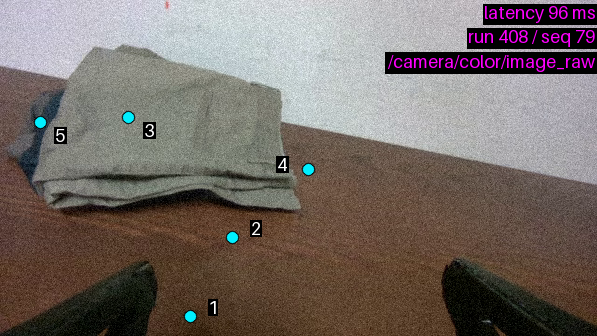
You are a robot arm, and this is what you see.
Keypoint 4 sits 474 mm from the camera.
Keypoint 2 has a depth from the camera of 324 mm.
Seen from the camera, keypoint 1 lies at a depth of 243 mm.
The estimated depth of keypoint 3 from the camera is 342 mm.
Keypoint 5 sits 335 mm from the camera.
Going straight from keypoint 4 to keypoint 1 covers 278 mm.
